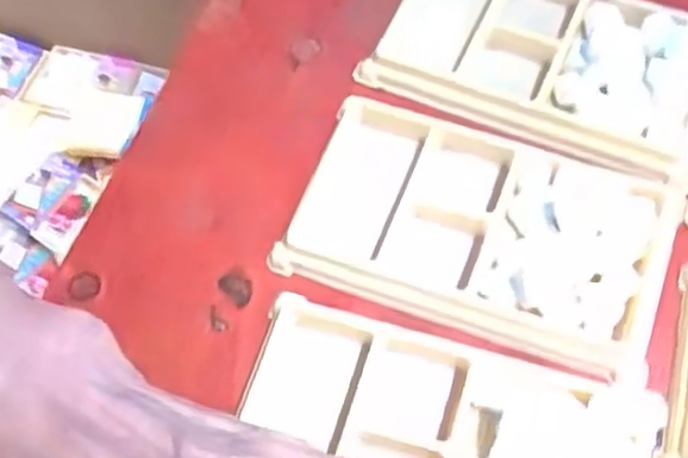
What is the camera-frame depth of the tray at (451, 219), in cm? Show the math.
Opposite edges: (307, 188), (662, 290)
True size across the line of sight ≈ 13.5 cm
Apparent size = √((662 - 307)² + (290 - 188)²) = 369 px
Focal length ≈ 760 px
Depth = focal length · true size / apparent size = 760 · 13.5 / 369 = 27.8 cm
